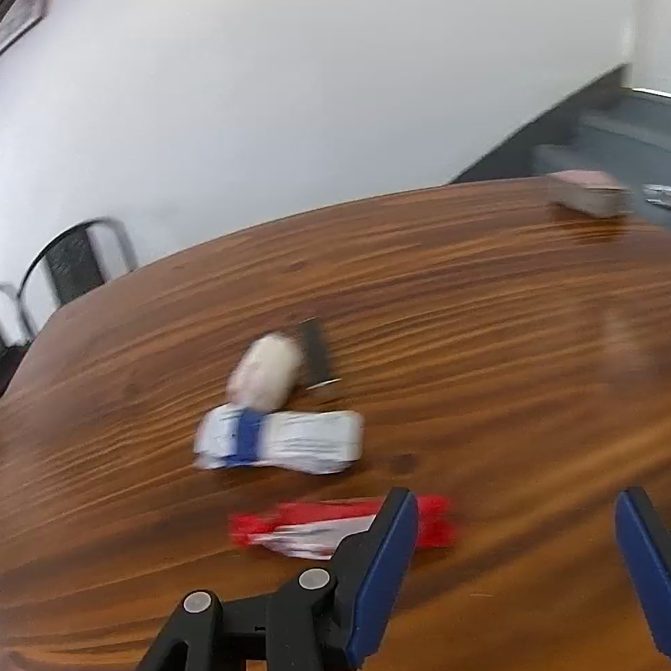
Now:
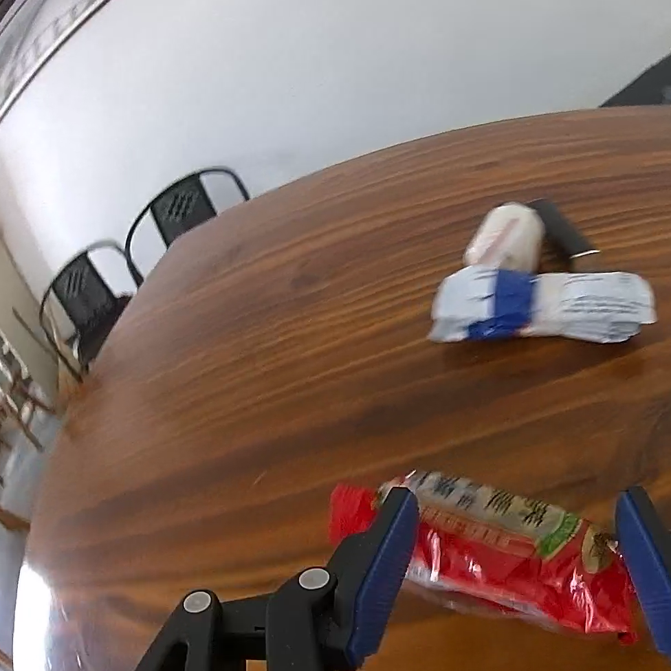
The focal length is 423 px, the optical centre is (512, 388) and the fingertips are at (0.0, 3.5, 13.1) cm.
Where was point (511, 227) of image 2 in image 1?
[263, 364]
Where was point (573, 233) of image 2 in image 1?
[325, 360]
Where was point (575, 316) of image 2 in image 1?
[289, 454]
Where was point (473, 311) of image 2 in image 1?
[219, 448]
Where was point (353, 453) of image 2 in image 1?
[150, 555]
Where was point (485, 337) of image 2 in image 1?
[235, 466]
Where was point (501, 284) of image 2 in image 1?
[241, 424]
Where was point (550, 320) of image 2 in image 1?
[271, 456]
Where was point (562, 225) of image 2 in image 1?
[317, 350]
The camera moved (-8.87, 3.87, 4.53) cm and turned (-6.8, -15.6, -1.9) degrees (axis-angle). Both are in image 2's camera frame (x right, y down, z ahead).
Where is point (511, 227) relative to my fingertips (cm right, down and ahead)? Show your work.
Match in image 1: (263, 364)
Lens distortion: too large to triangulate
Depth ≈ 22.4 cm
Right of the camera ≈ -0.1 cm
Down from the camera ≈ -9.0 cm
From the fingertips = (right, down, depth) − fingertips = (-0.1, -9.0, 22.4) − (0.0, 3.5, 13.1) = (-0.1, -12.5, 9.3) cm
Between the fingers? no
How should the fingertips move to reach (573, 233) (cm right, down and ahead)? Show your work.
Match in image 1: (325, 360)
Lens distortion: too large to triangulate
Depth ≈ 24.6 cm
Right of the camera ≈ 3.8 cm
Down from the camera ≈ -9.5 cm
From the fingertips = (right, down, depth) − fingertips = (3.8, -9.5, 24.6) − (0.0, 3.5, 13.1) = (3.8, -13.0, 11.5) cm
Between the fingers? no
